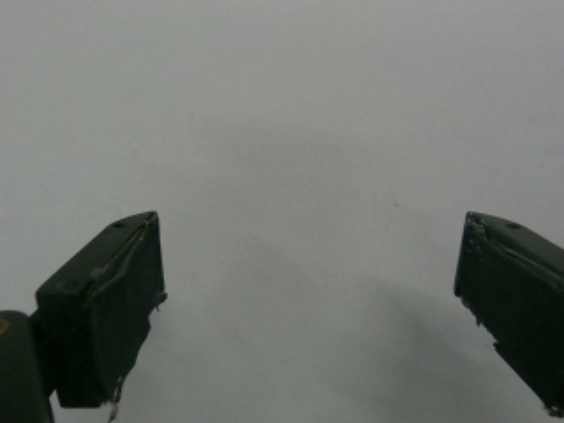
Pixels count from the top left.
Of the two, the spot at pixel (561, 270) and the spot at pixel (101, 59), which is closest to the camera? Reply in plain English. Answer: The spot at pixel (561, 270) sits closer.
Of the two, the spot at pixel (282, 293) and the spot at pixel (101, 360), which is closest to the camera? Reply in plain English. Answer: The spot at pixel (101, 360) sits closer.
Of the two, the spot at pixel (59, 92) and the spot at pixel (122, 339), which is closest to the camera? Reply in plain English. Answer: The spot at pixel (122, 339) sits closer.
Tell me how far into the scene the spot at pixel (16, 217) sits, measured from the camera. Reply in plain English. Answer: It's 13.6 cm away.
